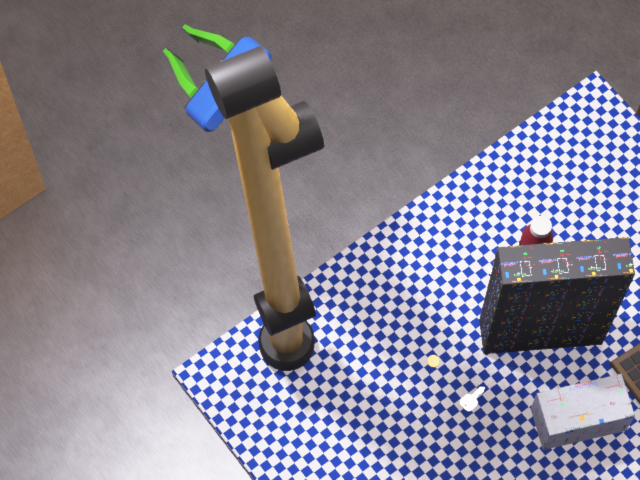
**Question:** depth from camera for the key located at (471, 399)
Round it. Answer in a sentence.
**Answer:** The camera sees the key located at (471, 399) at a depth of 2.6 m.

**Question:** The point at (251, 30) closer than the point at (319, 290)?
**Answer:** No

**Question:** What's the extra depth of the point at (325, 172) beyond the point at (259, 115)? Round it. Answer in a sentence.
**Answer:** From the camera, the point at (325, 172) is more distant than the point at (259, 115) by 1.4 m.

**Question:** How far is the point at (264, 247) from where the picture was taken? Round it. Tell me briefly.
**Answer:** The point at (264, 247) is at a depth of 2.3 m.

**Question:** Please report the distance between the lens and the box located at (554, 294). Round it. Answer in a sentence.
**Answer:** The image puts the box located at (554, 294) at a depth of 2.4 m.

